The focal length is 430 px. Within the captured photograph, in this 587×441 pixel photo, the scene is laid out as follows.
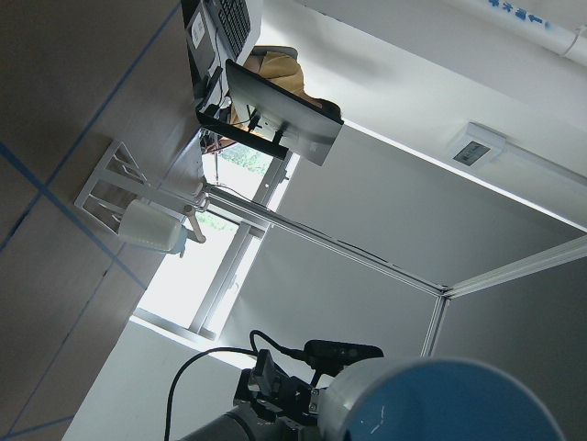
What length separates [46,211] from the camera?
622 millimetres

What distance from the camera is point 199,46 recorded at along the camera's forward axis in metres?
1.003

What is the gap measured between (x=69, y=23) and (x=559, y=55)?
2.557 meters

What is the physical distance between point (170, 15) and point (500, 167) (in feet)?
8.317

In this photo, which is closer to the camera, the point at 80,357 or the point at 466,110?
the point at 80,357

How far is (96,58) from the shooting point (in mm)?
581

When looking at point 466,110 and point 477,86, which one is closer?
point 477,86

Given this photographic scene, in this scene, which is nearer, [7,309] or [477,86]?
[7,309]

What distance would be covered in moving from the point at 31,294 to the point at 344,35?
6.879 ft

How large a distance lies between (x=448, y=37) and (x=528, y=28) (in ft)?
1.359

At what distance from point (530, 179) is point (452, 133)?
1.934ft

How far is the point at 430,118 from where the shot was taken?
2.637 metres

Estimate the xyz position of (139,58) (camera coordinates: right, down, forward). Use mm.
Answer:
(-249, -266, 690)

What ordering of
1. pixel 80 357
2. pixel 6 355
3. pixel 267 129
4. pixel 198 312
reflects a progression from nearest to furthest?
pixel 6 355 < pixel 80 357 < pixel 267 129 < pixel 198 312

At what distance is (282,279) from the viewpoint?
2.599 m

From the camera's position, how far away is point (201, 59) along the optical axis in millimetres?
1046

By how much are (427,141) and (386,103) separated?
0.425 metres

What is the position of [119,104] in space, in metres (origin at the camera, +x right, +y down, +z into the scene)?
(-0.283, -0.192, 0.692)

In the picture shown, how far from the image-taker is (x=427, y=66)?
7.429ft

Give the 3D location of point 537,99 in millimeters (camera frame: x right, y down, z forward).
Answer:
(1270, -644, 2224)

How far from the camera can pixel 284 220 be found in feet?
4.794

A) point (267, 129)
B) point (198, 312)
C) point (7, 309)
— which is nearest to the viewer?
point (7, 309)

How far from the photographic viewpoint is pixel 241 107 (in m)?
1.240
